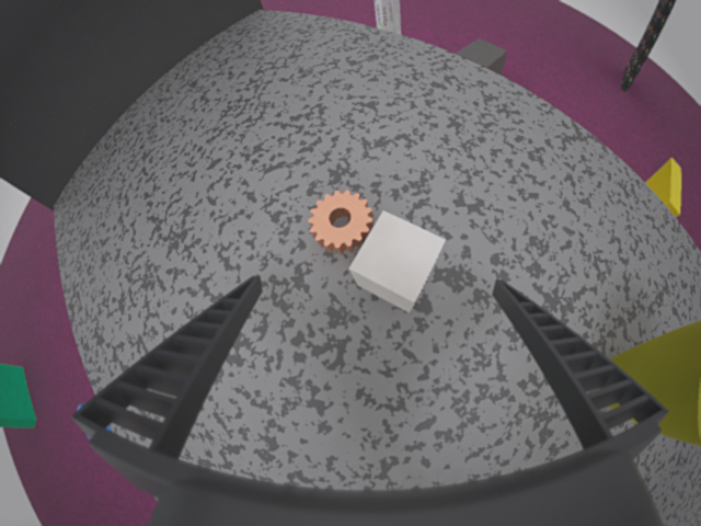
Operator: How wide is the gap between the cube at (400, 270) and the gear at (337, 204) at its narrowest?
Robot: 1.0 centimetres.
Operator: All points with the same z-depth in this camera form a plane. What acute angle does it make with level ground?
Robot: 20°.
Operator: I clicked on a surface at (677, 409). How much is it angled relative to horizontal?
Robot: 87°.
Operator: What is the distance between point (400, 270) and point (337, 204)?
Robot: 8.0 centimetres.
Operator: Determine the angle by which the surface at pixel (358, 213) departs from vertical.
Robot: 89°.
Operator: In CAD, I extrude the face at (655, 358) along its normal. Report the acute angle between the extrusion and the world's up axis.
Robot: 83°.
